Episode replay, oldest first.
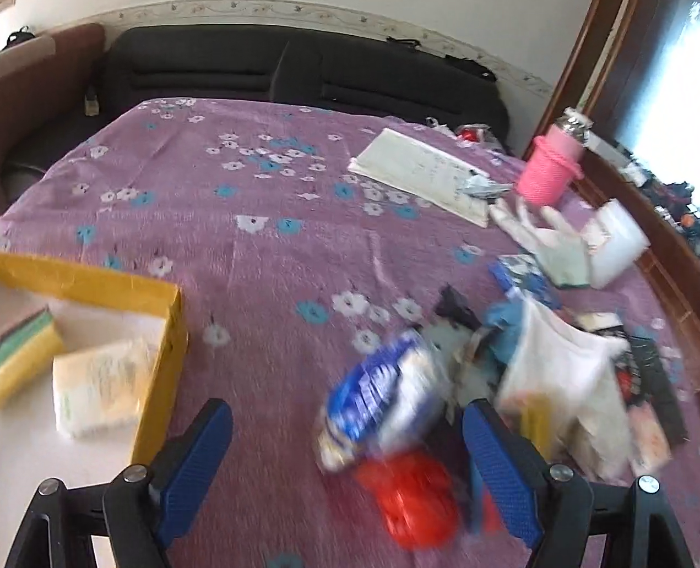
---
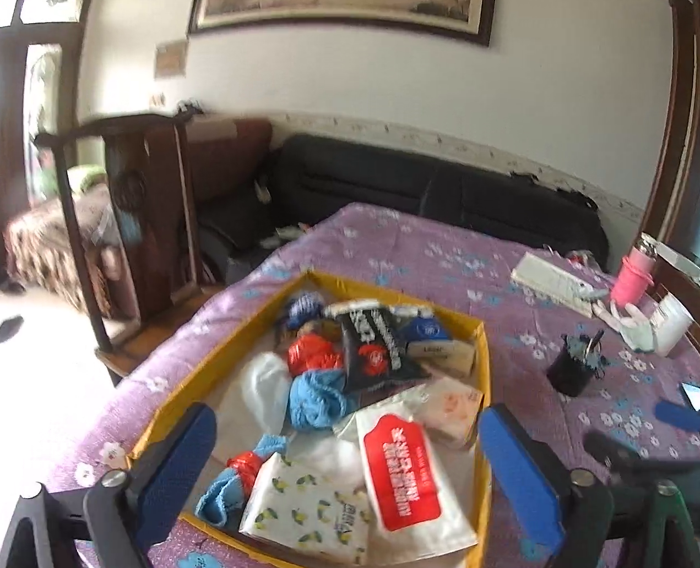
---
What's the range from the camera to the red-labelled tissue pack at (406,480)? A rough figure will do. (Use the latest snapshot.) 7in
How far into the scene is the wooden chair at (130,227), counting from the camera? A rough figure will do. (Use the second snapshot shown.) 26in
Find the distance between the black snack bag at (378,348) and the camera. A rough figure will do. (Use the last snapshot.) 11in
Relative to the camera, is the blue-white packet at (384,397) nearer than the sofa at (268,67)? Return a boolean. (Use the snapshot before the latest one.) true
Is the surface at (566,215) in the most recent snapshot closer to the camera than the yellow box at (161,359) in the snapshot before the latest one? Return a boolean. false
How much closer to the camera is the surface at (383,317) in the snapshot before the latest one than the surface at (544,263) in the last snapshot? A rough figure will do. 18in
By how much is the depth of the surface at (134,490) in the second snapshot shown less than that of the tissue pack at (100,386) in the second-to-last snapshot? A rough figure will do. 3in
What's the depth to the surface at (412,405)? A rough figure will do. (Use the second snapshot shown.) 9in
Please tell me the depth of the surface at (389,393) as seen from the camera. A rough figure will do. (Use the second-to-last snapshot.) 5in
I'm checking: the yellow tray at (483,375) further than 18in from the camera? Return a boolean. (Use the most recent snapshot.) false
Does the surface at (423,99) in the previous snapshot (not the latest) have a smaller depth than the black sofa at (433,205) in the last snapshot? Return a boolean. true
